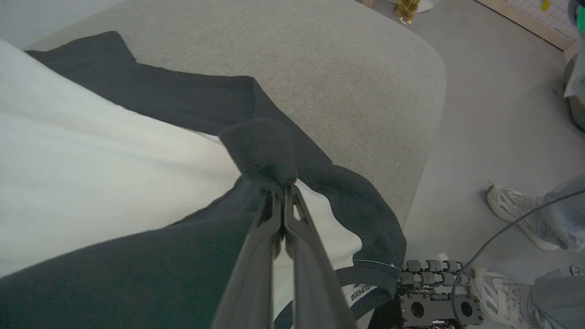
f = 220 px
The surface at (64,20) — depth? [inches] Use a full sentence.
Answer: The surface at (64,20) sits 13.8 in from the camera.
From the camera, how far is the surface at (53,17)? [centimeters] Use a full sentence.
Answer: The surface at (53,17) has a depth from the camera of 33.6 cm.
